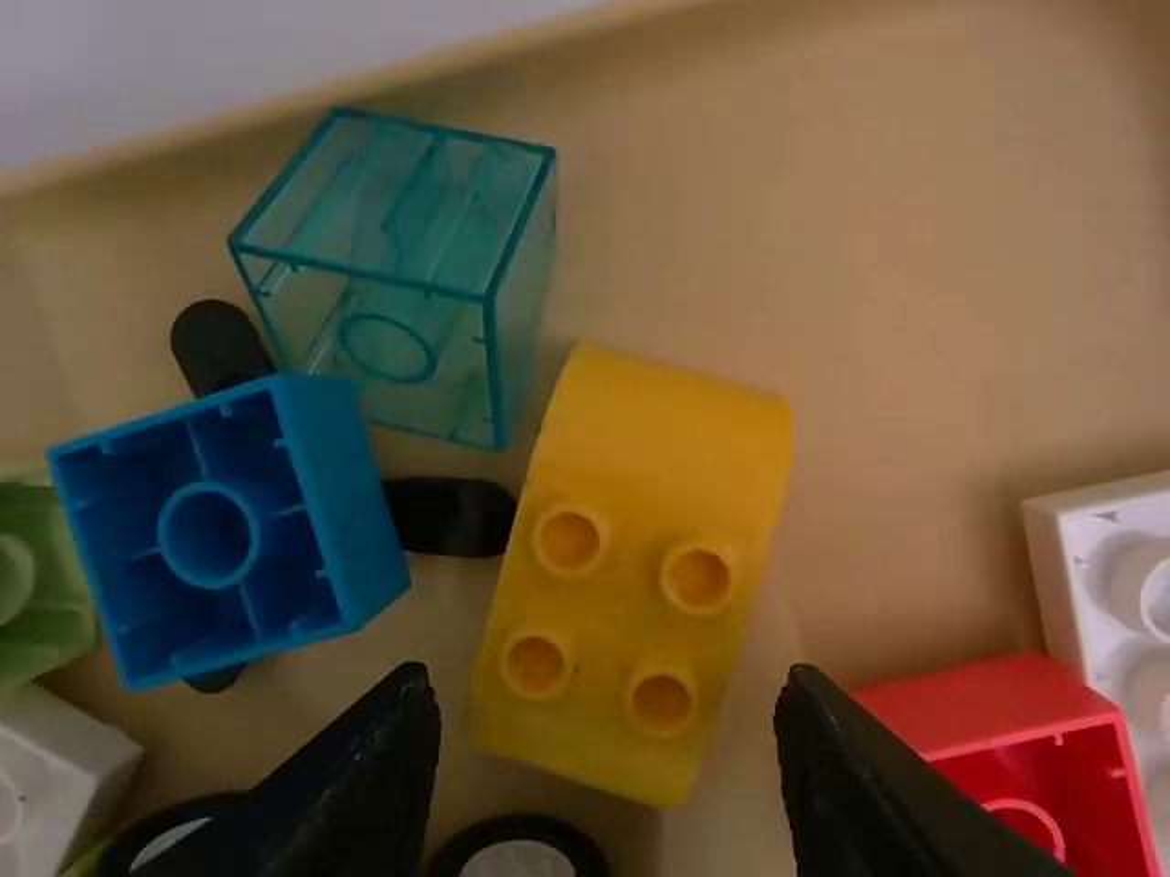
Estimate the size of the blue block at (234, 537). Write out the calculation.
Actual size ≈ 3.2 cm
Edge pixels: (193, 402), (271, 654)
Size in pixels = sqrt((271 - 193)^2 + (654 - 402)^2) = 264 px
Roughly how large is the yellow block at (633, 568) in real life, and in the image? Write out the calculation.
Actual size ≈ 5.7 cm
Edge pixels: (574, 782), (688, 372)
Size in pixels = sqrt((688 - 574)^2 + (782 - 372)^2) = 426 px
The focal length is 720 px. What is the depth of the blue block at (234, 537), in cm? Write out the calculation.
Depth = focal length * actual size / size in pixels = 720 * 3.2 / 264 = 8.7 cm
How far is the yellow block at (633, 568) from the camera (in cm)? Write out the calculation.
Depth = focal length * actual size / size in pixels = 720 * 5.7 / 426 = 9.6 cm
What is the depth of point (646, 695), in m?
0.091
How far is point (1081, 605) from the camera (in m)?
0.094
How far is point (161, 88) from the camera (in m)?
0.113
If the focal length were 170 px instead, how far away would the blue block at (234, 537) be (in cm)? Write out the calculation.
Depth = focal length * actual size / size in pixels = 170 * 3.2 / 264 = 2.1 cm
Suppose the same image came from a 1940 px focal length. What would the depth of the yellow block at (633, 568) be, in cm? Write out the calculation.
Depth = focal length * actual size / size in pixels = 1940 * 5.7 / 426 = 26.0 cm
